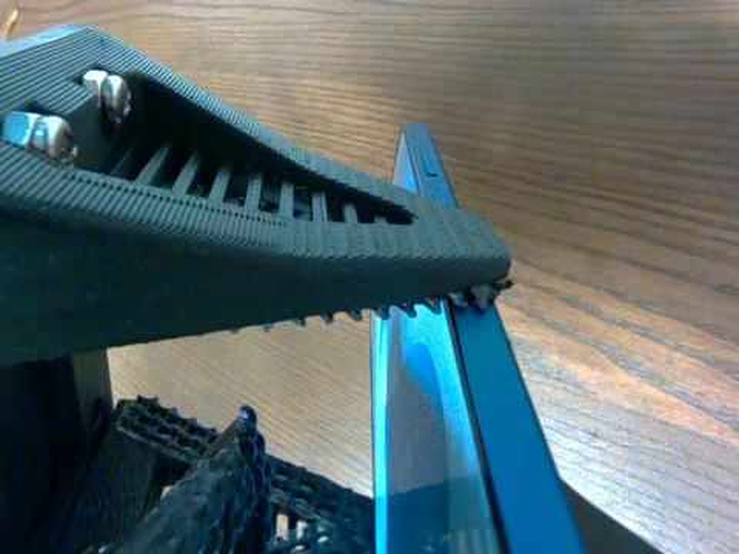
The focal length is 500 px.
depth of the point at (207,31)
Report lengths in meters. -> ~0.415 m
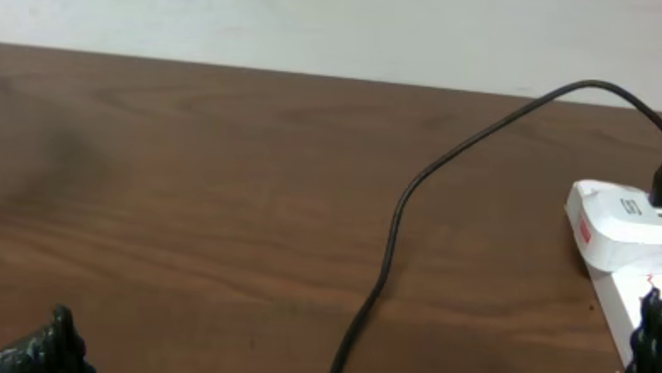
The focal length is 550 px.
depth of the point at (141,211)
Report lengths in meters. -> ~0.398 m
